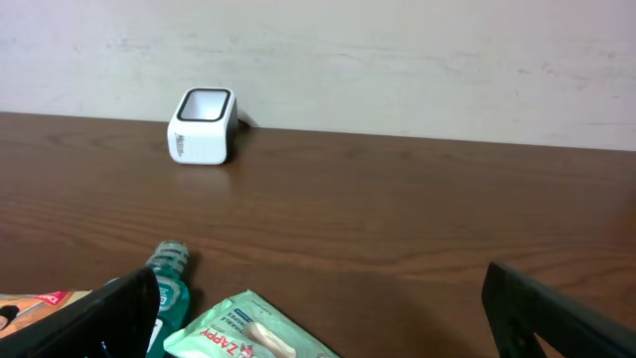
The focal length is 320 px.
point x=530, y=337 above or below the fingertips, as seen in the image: Below
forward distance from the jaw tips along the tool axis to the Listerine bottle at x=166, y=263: 151 mm
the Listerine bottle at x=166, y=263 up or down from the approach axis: Down
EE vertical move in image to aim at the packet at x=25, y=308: Down
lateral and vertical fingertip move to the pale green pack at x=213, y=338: Left 69 mm, down 116 mm
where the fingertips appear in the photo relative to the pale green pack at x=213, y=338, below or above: Above
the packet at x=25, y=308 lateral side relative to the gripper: Left
